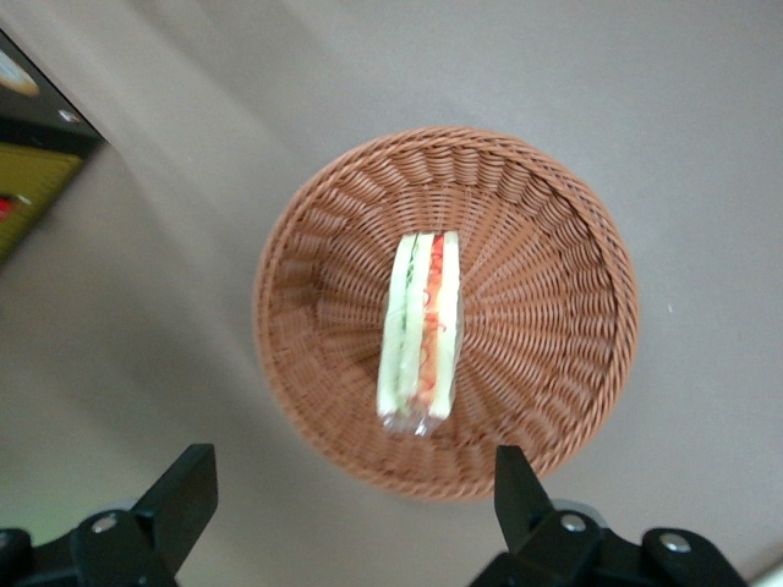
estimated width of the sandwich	53 mm
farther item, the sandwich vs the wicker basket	the wicker basket
